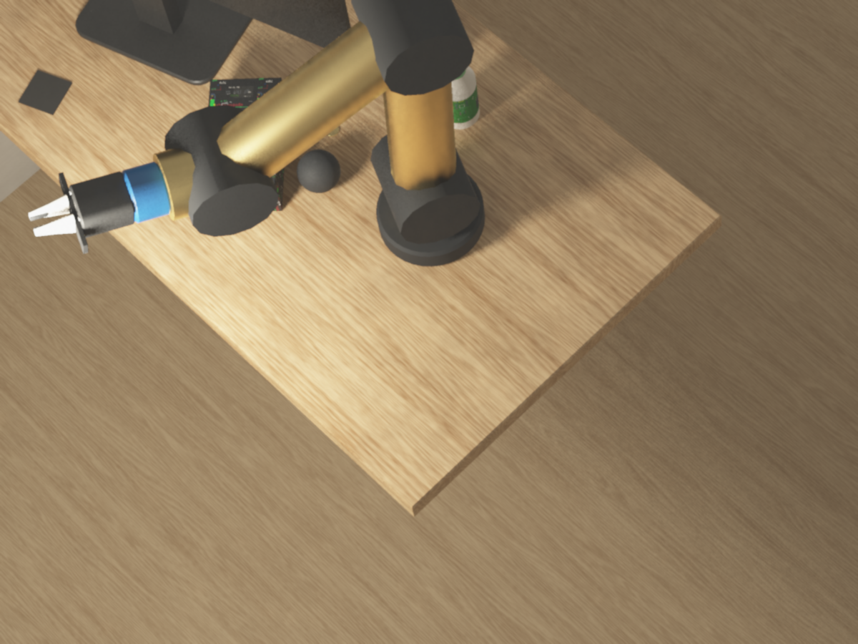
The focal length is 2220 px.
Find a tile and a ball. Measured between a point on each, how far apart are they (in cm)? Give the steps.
Tile: at (45, 92), depth ≈ 299.4 cm
Ball: at (318, 171), depth ≈ 284.4 cm
Offset across the image ≈ 39.3 cm
Depth offset = 299.4 - 284.4 = 15.0 cm
Straight-line distance = sqrt(offset across the image^2 + depth offset^2) = sqrt(39.3^2 + 15.0^2) = 42.1 cm
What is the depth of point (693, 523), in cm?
345.3
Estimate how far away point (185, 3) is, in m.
3.03
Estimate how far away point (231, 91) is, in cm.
289.7
